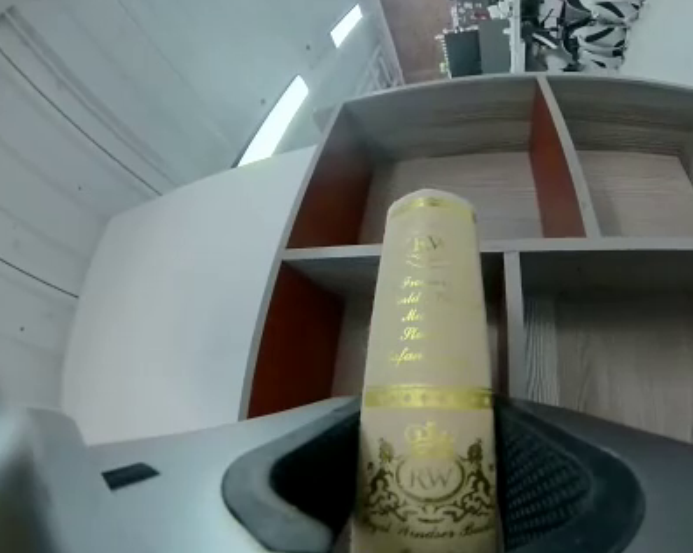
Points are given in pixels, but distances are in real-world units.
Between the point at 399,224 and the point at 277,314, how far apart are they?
188mm

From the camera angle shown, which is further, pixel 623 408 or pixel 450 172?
pixel 450 172

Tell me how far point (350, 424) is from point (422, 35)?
575.3 centimetres

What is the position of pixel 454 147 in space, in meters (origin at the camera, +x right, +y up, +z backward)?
(0.162, 0.208, -0.369)

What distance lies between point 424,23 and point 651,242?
560.1cm

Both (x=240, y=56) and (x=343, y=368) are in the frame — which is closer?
(x=343, y=368)

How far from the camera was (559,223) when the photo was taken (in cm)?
20.3

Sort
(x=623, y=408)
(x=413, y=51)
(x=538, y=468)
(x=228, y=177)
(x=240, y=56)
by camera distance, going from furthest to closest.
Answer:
(x=413, y=51) → (x=240, y=56) → (x=228, y=177) → (x=623, y=408) → (x=538, y=468)

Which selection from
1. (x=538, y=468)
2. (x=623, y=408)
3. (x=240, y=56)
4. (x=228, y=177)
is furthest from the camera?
(x=240, y=56)

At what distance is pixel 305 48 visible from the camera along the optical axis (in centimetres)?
258.9

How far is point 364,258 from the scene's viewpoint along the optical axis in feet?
0.75

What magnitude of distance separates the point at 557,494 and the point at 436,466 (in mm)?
36

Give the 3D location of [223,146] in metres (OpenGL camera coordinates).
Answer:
(-1.003, 0.983, -1.971)

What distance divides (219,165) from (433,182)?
2.06 meters

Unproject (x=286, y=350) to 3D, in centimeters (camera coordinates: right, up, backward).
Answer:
(-6.2, -7.4, -27.2)

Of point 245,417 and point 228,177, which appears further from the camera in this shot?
point 228,177

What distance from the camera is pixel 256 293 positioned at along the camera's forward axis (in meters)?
0.47

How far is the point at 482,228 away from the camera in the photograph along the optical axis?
0.31m

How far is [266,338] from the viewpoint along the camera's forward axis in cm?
25.2

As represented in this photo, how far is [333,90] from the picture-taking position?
3.14 meters

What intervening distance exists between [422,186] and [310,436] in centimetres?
38.9

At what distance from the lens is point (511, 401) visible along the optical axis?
77mm

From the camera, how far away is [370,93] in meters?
0.33
